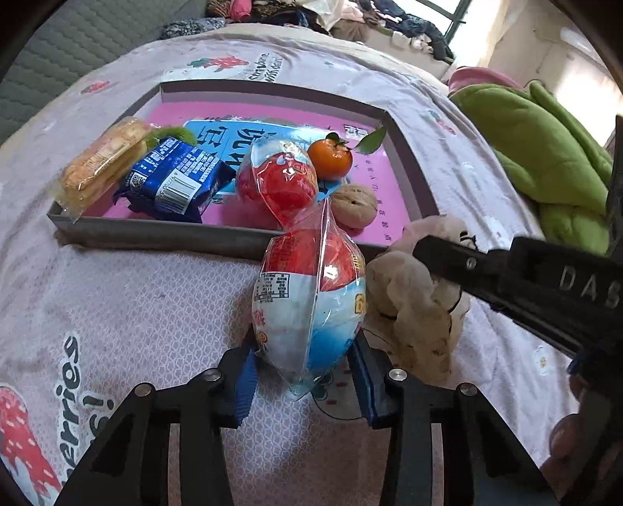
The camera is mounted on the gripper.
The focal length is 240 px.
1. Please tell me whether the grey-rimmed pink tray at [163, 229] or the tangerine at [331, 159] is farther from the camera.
The tangerine
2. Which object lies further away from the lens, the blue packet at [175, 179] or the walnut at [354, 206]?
The walnut
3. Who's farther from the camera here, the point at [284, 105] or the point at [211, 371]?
The point at [284, 105]
